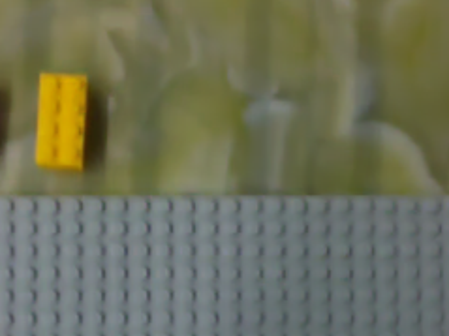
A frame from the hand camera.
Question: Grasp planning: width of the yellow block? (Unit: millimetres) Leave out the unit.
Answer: 15

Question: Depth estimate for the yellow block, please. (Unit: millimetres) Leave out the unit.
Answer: 295

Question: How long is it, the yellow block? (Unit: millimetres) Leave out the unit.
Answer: 32

